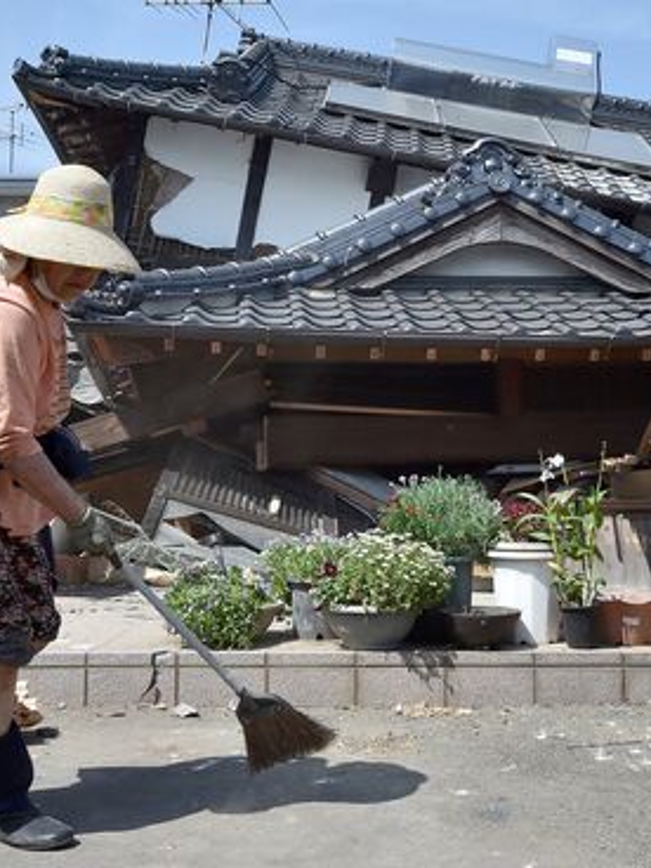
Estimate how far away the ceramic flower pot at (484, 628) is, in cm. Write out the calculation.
Opposite edges: (449, 627), (519, 627)
Physical span ≈ 33.1 cm
Apparent span = 519 − 449 = 70 px
Focal length ≈ 1110 px
Depth = focal length × physical span / apparent span = 1110 × 33.1 / 70 = 524.9 cm
